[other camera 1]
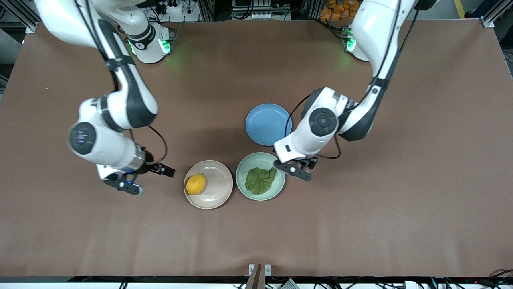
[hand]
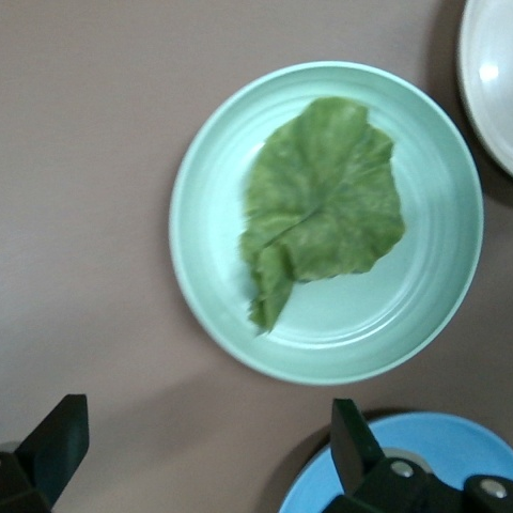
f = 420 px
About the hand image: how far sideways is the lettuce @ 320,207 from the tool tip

Right: 6.4cm.

